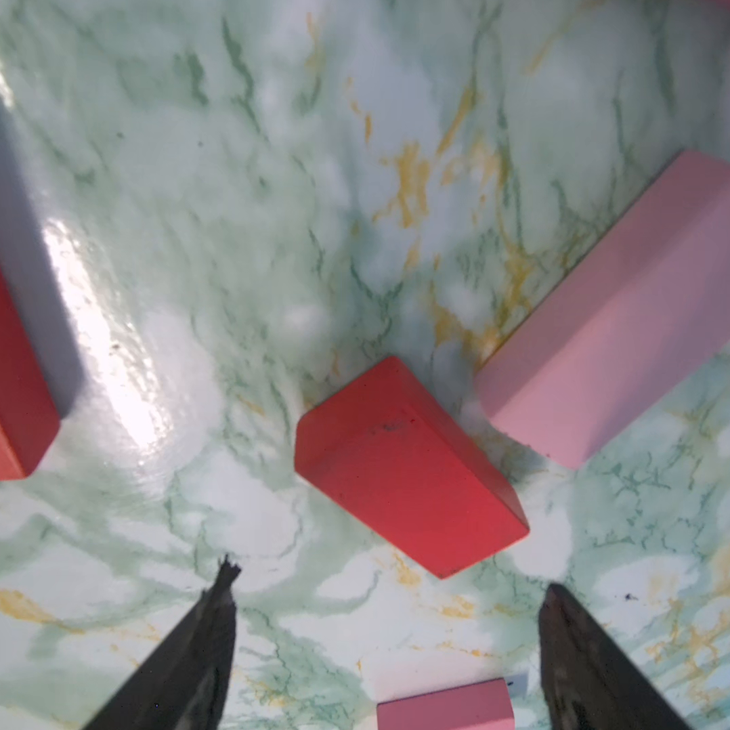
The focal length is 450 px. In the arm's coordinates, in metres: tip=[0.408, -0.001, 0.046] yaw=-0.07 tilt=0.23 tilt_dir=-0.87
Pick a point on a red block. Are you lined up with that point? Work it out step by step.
Red block: pixel (403, 468)
Spot straight below the gripper: (367, 523)
Gap right in the picture ≈ 0.009 m
Gap up in the picture ≈ 0.018 m
Picture right, in the arm's axes = (cos(yaw), sin(yaw)) = (cos(-0.07), sin(-0.07)) = (0.998, -0.070)
Picture up, in the arm's axes = (-sin(yaw), cos(yaw)) = (0.070, 0.998)
Move = gap right × picture right + gap up × picture up = 0.009 × (0.998, -0.070) + 0.018 × (0.070, 0.998) = (0.010, 0.017) m
Goal = tip + move = (0.408, -0.001) + (0.010, 0.017) = (0.418, 0.016) m
Distance to move = √(0.010² + 0.017²) = 0.01972 m
Lined up (within 0.02 m)? 0.01972 < 0.02, so yes
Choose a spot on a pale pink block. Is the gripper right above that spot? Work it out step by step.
Pale pink block: pixel (636, 307)
Spot straight below the gripper: (367, 523)
Gap right in the picture ≈ 0.050 m
Gap up in the picture ≈ 0.054 m
Picture right, in the arm's axes = (cos(yaw), sin(yaw)) = (cos(-0.07), sin(-0.07)) = (0.998, -0.070)
Picture up, in the arm's axes = (-sin(yaw), cos(yaw)) = (0.070, 0.998)
Move = gap right × picture right + gap up × picture up = 0.050 × (0.998, -0.070) + 0.054 × (0.070, 0.998) = (0.054, 0.050) m
Goal = tip + move = (0.408, -0.001) + (0.054, 0.050) = (0.462, 0.049) m
Distance to move = √(0.054² + 0.050²) = 0.074 m
Lined up (within 0.02 m)? 0.074 ≥ 0.02, so no
